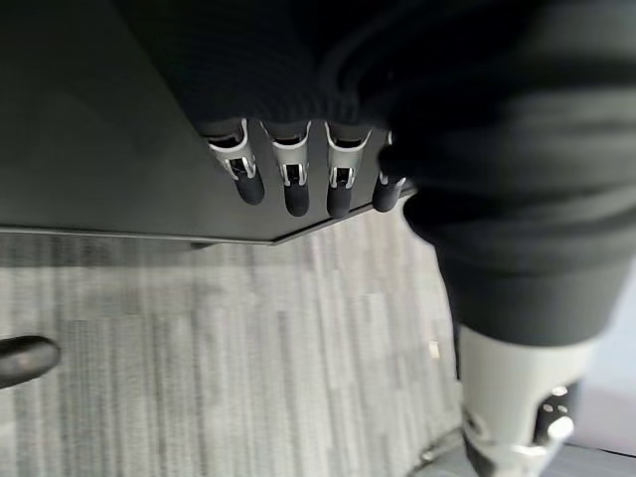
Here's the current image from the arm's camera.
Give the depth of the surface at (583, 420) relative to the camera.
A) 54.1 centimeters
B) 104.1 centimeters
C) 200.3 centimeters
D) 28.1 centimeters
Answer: B) 104.1 centimeters
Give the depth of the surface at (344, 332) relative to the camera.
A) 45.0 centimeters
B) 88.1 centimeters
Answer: B) 88.1 centimeters
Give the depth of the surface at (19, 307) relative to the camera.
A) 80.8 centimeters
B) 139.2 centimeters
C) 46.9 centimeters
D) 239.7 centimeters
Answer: C) 46.9 centimeters
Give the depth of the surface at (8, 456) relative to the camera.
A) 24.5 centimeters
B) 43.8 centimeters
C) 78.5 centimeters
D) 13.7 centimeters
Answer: B) 43.8 centimeters
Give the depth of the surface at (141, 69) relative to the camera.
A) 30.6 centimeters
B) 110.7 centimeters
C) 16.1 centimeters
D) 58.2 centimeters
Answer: C) 16.1 centimeters
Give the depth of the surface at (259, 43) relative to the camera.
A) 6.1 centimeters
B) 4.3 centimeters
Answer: A) 6.1 centimeters
